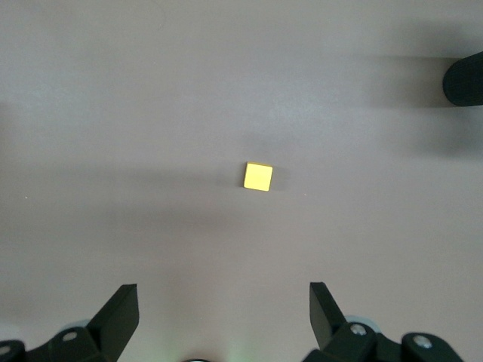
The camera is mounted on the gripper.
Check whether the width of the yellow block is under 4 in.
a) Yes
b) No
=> a) Yes
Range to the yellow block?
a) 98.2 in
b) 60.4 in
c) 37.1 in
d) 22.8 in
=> d) 22.8 in
